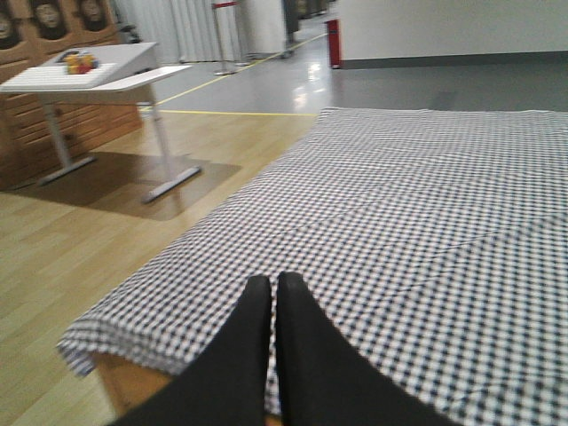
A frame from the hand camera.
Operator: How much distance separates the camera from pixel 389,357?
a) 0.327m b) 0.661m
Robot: b)
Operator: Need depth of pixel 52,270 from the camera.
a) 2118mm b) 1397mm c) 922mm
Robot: a)
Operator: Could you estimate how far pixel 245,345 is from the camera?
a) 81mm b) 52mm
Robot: a)
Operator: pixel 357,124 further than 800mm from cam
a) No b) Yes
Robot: b)
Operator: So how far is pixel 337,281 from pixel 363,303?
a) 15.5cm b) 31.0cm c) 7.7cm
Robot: c)
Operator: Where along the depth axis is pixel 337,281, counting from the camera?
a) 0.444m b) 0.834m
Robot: b)
